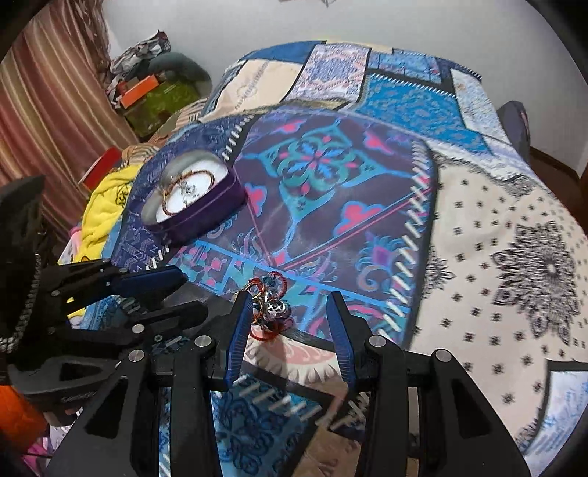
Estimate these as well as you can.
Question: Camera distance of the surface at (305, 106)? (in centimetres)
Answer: 28.5 centimetres

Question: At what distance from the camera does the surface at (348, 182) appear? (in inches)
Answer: 6.7 inches

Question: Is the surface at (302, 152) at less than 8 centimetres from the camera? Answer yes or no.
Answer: no

